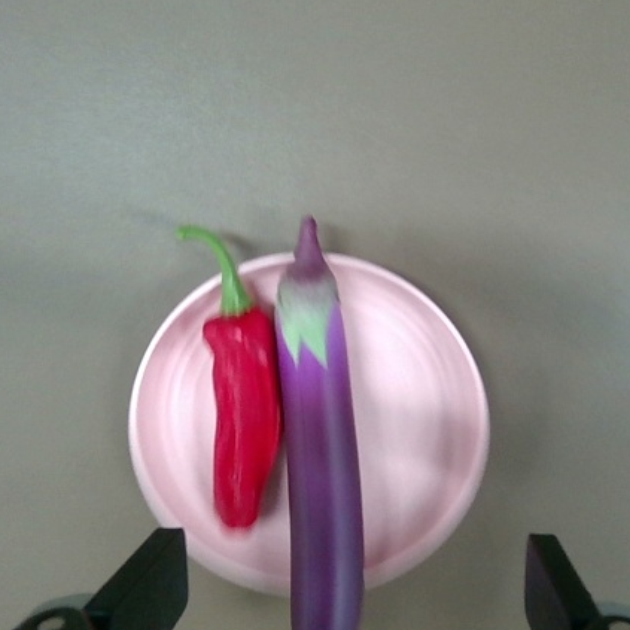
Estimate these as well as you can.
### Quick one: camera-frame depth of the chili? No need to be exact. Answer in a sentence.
It's roughly 31 centimetres from the lens.

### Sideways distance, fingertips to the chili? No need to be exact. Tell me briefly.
Maybe 7 centimetres left.

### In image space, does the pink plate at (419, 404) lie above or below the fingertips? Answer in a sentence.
In the image, the pink plate at (419, 404) is above the fingertips.

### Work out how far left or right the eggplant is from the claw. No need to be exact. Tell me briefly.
3 centimetres left to line up with the eggplant.

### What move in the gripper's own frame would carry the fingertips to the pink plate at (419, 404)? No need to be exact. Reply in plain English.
3 centimetres right, 1 centimetre up and 18 centimetres forward from the fingertips.

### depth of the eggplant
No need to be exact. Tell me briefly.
30 centimetres or so.

